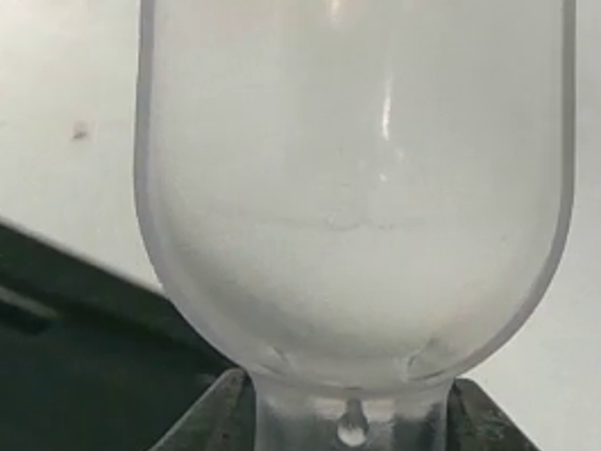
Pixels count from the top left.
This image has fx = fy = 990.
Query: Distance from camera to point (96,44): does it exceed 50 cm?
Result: No.
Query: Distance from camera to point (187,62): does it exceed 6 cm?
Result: Yes.
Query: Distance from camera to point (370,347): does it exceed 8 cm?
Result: Yes.
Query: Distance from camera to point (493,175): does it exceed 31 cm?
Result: No.
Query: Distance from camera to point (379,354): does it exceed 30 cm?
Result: No.
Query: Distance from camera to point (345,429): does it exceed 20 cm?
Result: No.
